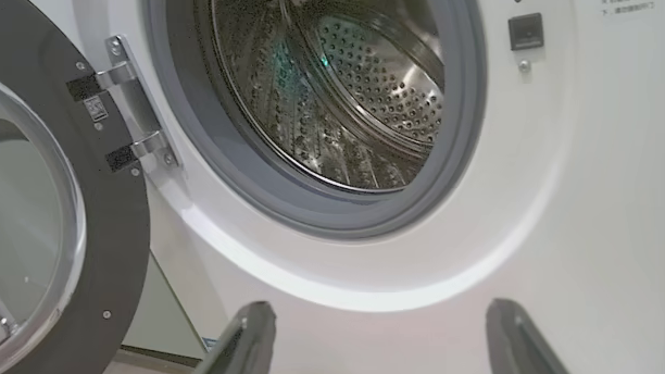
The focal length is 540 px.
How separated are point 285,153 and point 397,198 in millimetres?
210

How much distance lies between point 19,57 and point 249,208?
10.00 inches

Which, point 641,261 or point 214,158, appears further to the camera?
point 214,158

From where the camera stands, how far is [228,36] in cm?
64.7

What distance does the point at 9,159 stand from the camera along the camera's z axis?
1.674 feet

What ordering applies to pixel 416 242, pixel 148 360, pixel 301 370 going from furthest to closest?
pixel 148 360, pixel 301 370, pixel 416 242

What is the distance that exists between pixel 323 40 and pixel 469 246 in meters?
0.385

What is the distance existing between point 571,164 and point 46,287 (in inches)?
19.10

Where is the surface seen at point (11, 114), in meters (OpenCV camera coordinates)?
(-0.285, -0.062, 0.512)

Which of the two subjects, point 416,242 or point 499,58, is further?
point 416,242

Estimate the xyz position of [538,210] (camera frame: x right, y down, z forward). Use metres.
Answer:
(0.167, 0.018, 0.423)

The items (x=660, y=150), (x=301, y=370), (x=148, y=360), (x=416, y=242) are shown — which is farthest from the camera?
(x=148, y=360)

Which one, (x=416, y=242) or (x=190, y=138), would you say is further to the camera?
(x=190, y=138)

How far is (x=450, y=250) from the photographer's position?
0.506 metres

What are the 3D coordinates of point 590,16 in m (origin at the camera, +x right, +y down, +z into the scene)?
(0.164, -0.108, 0.345)

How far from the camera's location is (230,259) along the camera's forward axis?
25.72 inches

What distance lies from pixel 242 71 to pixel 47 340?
36.3 centimetres

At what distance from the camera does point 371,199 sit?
1.831 feet

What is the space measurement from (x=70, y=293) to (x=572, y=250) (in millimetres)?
475

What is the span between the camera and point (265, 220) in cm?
62.1

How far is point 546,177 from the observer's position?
41.5cm

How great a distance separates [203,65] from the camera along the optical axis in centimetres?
61.2

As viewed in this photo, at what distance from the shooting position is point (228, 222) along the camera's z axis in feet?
2.140
